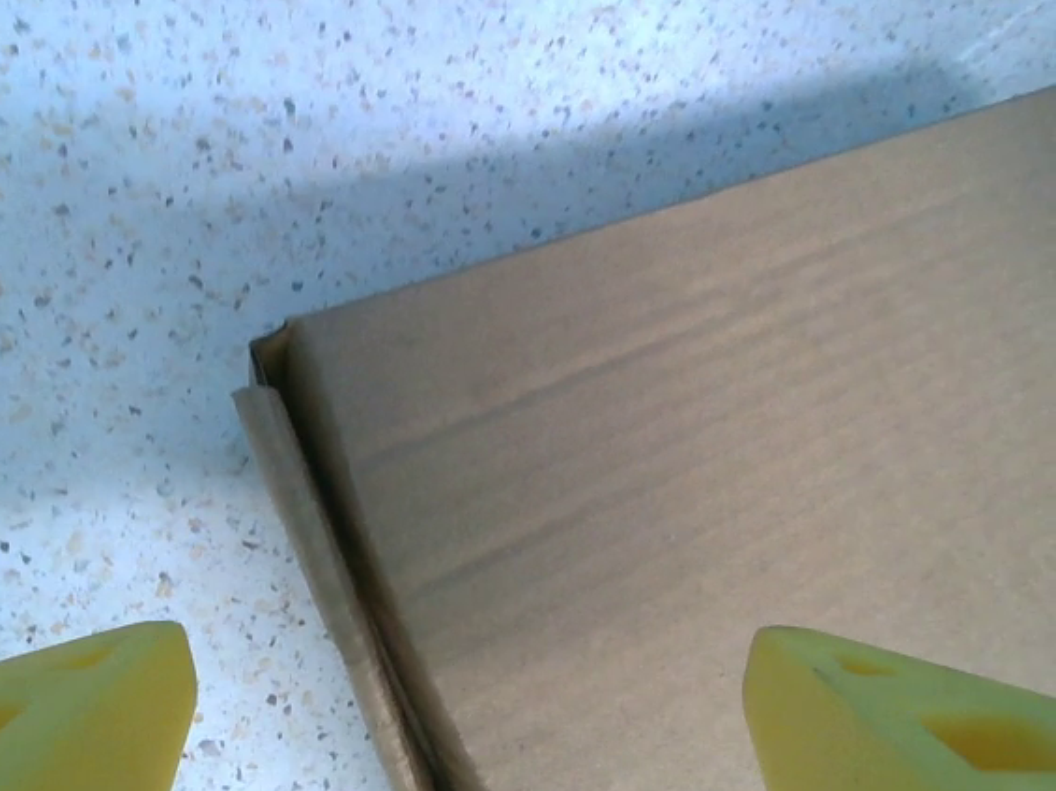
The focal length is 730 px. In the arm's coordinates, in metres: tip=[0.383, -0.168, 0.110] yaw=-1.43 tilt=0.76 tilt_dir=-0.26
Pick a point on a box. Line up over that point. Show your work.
Box: pixel (567, 462)
Spot straight below the gripper: (384, 627)
Gap right in the picture ≈ 0.036 m
Gap up in the picture ≈ 0.032 m
Picture right, in the arm's axes = (cos(yaw), sin(yaw)) = (cos(-1.43), sin(-1.43)) = (0.140, -0.990)
Picture up, in the arm's axes = (-sin(yaw), cos(yaw)) = (0.990, 0.140)
Move = gap right × picture right + gap up × picture up = 0.036 × (0.140, -0.990) + 0.032 × (0.990, 0.140) = (0.037, -0.031) m
Target = tip + move = (0.383, -0.168) + (0.037, -0.031) = (0.420, -0.199) m
Length of the move = √(0.037² + (-0.031)²) = 0.048 m
Lined up already (within 0.02 m)? 0.048 ≥ 0.02, so no
